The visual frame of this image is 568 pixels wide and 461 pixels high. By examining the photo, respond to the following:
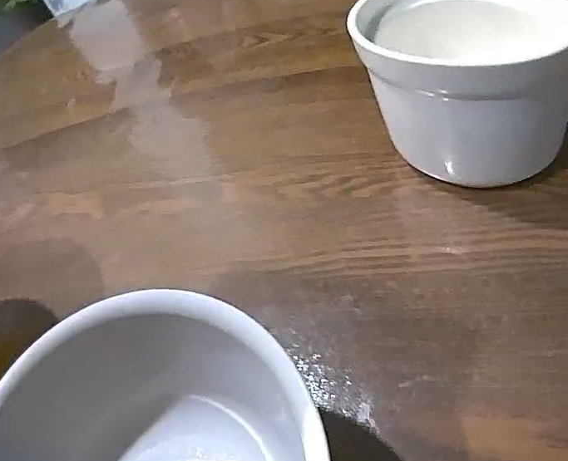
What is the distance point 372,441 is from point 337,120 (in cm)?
15.6

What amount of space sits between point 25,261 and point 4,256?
0.083 ft

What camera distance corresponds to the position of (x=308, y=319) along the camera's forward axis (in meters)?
0.173

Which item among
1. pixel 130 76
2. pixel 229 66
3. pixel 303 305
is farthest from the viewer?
pixel 130 76

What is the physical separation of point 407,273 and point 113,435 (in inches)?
4.48

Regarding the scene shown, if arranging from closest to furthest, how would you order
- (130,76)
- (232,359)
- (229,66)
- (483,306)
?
1. (232,359)
2. (483,306)
3. (229,66)
4. (130,76)

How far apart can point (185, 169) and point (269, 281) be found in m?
0.093

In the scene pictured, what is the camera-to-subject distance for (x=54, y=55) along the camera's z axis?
504 millimetres

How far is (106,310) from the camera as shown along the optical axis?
138 mm

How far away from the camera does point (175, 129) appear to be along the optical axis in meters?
0.287

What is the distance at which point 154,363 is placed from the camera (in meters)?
0.148

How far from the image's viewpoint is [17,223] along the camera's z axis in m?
0.290

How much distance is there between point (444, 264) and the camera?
17.1 centimetres

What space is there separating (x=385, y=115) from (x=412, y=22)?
0.044m

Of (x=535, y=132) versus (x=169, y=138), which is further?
(x=169, y=138)

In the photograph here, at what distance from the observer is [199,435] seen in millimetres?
147

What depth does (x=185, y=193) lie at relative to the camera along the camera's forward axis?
243mm

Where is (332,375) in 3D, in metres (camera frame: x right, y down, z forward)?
(0.015, 0.045, 0.156)

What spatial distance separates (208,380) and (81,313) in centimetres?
4.3

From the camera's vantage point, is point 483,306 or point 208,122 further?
point 208,122

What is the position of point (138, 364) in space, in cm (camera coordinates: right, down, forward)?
(-4.5, 3.9, 14.8)

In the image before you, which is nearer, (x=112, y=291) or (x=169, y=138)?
(x=112, y=291)

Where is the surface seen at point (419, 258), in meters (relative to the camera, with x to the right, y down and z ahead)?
(0.047, 0.009, 0.176)
